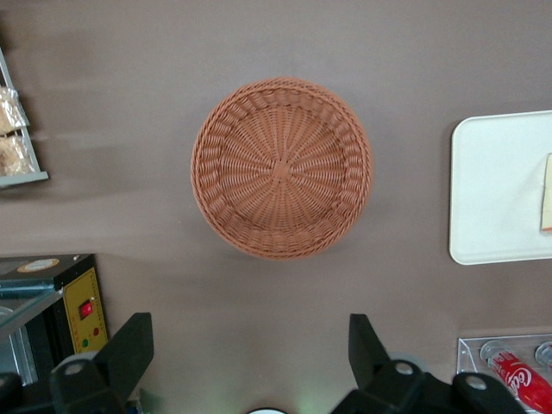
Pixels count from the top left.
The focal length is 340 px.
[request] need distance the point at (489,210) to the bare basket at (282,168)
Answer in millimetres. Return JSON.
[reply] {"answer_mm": 383}
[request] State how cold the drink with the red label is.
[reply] I can't tell the drink's temperature from a photo.
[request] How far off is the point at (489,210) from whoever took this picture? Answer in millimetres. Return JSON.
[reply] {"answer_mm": 602}
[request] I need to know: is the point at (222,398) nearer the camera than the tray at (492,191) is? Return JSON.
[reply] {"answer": false}
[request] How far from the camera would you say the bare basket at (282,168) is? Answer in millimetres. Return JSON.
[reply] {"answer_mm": 581}
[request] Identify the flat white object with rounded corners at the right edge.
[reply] It looks like a white tray.
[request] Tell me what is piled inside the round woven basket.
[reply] Nothing; it's empty.
